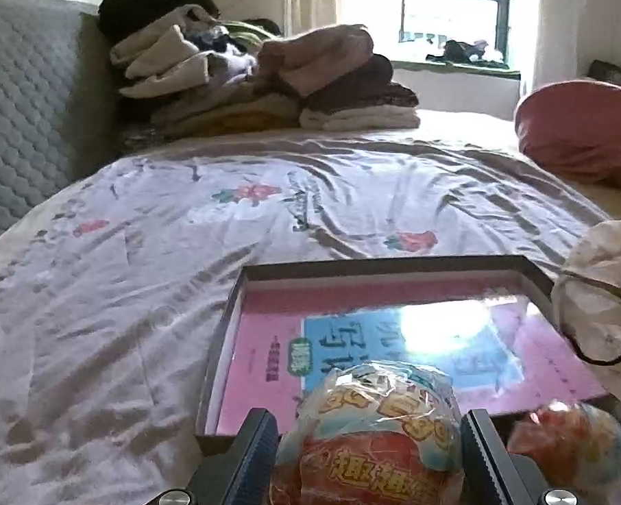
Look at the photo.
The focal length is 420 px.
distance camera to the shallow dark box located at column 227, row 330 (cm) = 35
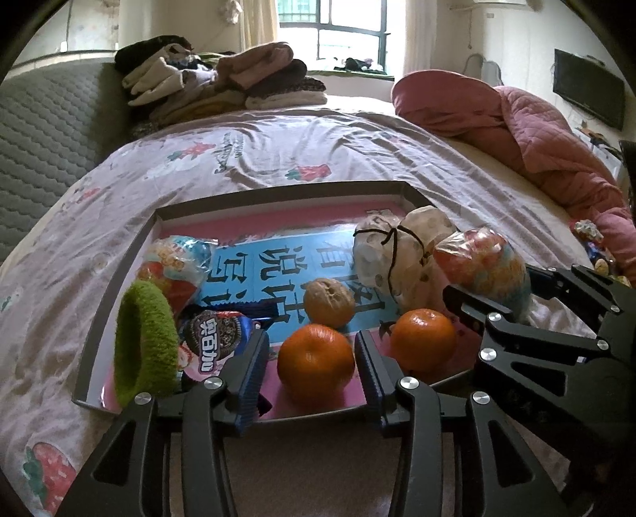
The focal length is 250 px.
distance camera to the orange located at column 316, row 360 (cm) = 11
